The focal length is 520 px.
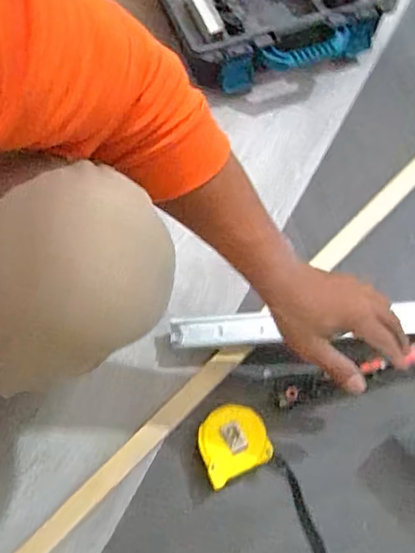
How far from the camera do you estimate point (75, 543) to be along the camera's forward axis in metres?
0.57

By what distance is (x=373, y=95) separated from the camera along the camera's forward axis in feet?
2.80

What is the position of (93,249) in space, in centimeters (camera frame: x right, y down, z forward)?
(-7.6, -1.7, 35.2)

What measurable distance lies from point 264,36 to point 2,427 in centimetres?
63.7

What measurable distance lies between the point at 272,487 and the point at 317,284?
26.3 cm

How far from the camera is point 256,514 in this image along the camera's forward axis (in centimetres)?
58.5

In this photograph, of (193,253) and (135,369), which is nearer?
(135,369)

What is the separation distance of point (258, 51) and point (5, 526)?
27.14 inches

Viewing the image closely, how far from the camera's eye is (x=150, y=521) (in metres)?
0.59

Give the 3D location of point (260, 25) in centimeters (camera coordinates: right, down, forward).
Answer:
(7.8, -37.1, 80.1)

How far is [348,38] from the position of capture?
79.9 centimetres

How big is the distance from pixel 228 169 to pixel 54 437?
390 millimetres

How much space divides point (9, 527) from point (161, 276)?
1.312 ft

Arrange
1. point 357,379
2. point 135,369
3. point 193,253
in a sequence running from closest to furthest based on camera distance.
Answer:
point 357,379, point 135,369, point 193,253

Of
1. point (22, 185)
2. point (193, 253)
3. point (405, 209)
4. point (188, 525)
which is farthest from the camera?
point (405, 209)

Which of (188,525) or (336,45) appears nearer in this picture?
(188,525)

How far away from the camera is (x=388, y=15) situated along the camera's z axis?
2.636ft

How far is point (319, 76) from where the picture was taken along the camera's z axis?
842mm

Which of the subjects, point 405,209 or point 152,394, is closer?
point 152,394

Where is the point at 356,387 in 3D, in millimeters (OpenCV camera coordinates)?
(144, 109, 503)

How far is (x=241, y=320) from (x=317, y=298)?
6.77 inches

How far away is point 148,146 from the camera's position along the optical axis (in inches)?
15.35

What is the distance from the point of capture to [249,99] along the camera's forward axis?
82.6 centimetres
